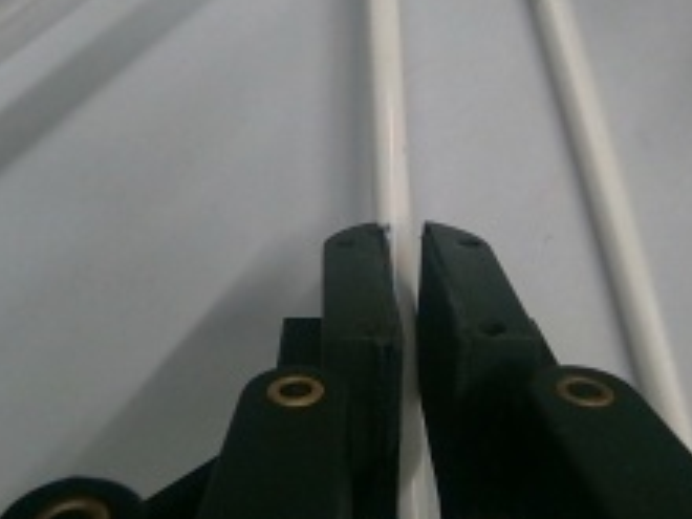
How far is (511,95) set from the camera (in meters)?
0.15

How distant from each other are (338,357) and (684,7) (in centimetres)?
15.5

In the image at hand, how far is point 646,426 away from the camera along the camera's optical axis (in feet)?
0.21

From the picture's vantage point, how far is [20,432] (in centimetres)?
10.2

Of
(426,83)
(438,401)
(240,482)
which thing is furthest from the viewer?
(426,83)

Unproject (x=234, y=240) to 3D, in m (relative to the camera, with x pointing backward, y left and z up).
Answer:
(-0.122, 0.020, 0.003)

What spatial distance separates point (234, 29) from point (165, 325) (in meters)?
0.07

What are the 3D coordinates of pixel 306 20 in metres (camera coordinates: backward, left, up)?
(-0.146, 0.009, 0.052)

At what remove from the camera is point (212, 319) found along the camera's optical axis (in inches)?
4.53

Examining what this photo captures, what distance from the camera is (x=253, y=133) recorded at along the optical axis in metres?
0.13

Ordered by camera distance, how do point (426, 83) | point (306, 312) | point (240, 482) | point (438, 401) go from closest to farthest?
point (240, 482), point (438, 401), point (306, 312), point (426, 83)

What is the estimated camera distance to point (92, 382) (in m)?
0.11

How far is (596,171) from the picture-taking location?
0.15 meters

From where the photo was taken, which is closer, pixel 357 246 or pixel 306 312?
pixel 357 246

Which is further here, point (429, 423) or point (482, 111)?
point (482, 111)

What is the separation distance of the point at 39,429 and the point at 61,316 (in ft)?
0.06

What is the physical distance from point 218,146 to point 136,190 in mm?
18

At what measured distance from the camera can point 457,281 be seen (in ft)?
0.28

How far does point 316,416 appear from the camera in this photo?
67 millimetres

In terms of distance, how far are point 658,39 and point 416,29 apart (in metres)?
0.07

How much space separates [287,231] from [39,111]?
0.05 m

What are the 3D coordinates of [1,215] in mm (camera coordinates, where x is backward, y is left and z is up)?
(-114, 58, 7)

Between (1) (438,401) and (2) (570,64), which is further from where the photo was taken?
(2) (570,64)
